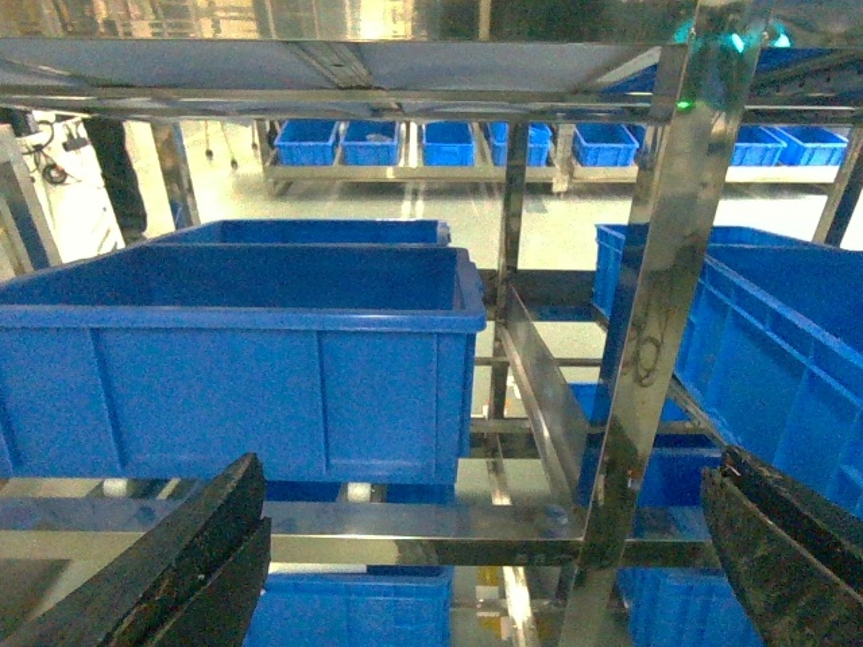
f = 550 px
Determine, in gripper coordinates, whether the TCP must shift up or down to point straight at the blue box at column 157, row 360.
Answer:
down
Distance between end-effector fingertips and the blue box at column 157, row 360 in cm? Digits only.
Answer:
44.3
